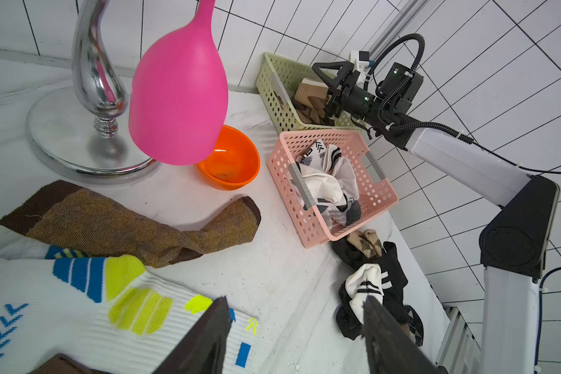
Suppose the arm on whichever side of the frame is closer handles the chrome stand seen at (81, 144). Is that the left-side arm?
a: no b: yes
b: yes

Would the chrome stand seen at (81, 144) be cut away before the middle if you cropped the photo bit by bit from its right side?
a: yes b: no
b: no

Which direction, right or left, would the brown sock seen at (66, 216) travel in this view if relocated to the gripper's other side?
a: right b: left
a: right

